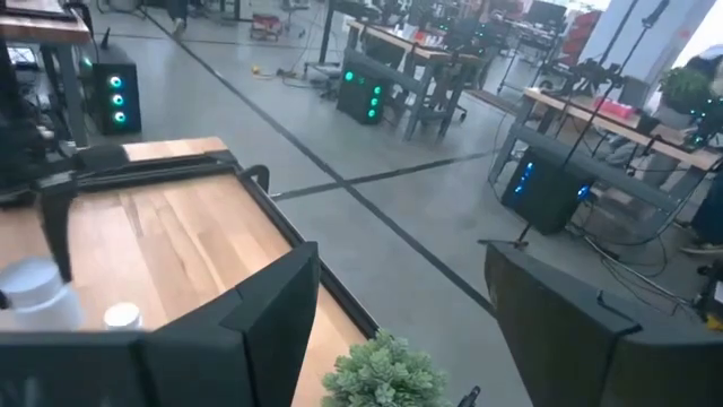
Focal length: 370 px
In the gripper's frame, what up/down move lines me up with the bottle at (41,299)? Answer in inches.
Move 4.5in down.
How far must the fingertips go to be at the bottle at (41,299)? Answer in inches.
I'd put it at 12.4in.
